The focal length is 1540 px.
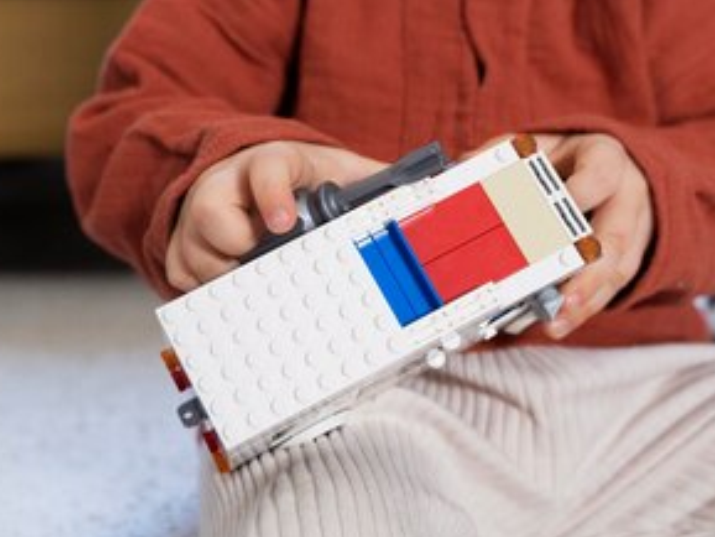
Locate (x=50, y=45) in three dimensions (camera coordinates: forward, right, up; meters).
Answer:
(1.56, -0.31, 0.23)

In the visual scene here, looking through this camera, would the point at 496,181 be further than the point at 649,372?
No

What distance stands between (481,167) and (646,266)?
143 mm

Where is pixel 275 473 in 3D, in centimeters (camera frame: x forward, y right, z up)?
(60, -3, -8)

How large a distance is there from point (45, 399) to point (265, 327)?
575 mm

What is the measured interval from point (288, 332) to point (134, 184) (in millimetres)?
192

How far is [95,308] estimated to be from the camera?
145 centimetres

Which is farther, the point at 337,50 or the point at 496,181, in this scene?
the point at 337,50

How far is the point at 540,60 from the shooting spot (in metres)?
0.78

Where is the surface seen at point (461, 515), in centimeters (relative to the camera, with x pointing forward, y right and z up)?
(65, 4, -10)

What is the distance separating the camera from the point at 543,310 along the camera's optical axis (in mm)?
570

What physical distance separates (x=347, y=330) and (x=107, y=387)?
2.00 ft

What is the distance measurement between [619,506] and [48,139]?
1.01 m

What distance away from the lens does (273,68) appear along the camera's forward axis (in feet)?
2.60

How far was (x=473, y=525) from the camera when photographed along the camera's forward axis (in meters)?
0.67

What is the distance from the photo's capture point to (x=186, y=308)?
543 mm

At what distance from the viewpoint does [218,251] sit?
1.96ft

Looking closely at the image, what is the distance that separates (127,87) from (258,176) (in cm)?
21

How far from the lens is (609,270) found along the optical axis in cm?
63

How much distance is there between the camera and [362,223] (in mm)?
551

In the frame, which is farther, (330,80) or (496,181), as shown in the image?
(330,80)
